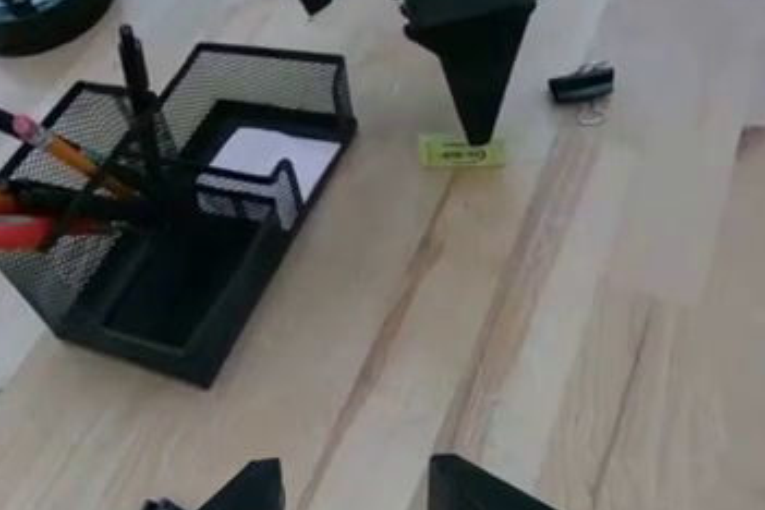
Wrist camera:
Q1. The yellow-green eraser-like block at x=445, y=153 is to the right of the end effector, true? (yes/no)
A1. Yes

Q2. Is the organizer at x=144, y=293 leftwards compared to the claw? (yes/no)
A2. Yes

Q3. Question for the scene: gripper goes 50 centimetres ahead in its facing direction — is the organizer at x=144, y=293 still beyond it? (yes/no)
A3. No

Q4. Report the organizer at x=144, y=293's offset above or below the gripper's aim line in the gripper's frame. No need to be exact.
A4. Down: 5 centimetres

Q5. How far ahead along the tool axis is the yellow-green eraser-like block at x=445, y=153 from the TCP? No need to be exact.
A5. Roughly 34 centimetres

